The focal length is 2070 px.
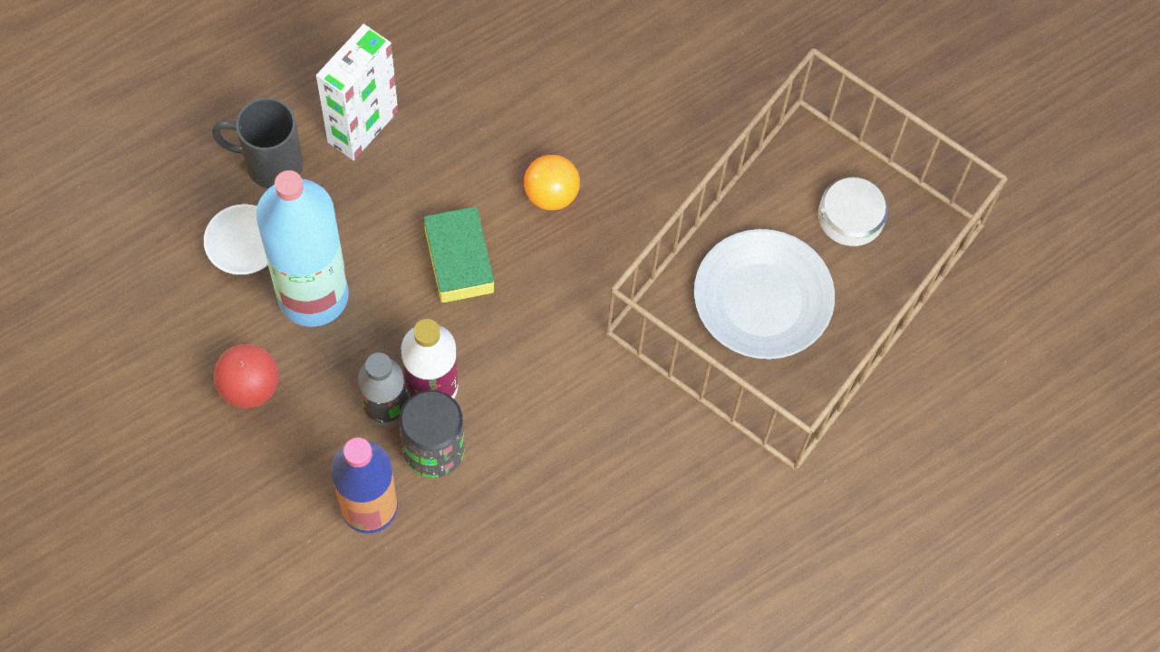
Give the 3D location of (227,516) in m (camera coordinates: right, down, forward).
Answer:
(-0.418, 0.226, 2.449)

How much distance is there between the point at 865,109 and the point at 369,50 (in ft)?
2.150

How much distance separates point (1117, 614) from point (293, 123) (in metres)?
1.151

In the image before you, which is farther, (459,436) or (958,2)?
(958,2)

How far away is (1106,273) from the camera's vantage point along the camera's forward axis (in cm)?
260.7

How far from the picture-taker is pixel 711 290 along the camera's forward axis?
2.568 meters

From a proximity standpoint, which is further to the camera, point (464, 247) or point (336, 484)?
point (464, 247)

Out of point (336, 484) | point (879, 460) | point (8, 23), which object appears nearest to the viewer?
point (336, 484)

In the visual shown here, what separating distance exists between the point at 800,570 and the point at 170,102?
3.270 feet

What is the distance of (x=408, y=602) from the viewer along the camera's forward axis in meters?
2.417

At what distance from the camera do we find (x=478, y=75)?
105.71 inches

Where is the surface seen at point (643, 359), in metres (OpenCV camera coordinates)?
(0.078, 0.042, 2.534)

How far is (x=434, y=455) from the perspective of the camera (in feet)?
7.855

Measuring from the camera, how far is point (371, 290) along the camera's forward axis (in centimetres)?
256.5

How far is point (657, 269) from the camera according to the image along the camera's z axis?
2.580 meters

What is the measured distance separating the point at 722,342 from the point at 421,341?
1.298 feet

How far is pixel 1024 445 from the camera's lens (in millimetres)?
2516
